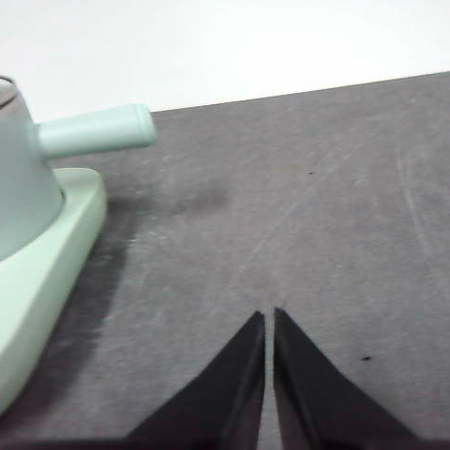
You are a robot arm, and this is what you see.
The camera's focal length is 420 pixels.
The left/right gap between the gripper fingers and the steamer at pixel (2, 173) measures 17cm left.
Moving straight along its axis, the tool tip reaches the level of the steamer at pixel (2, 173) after 16cm.
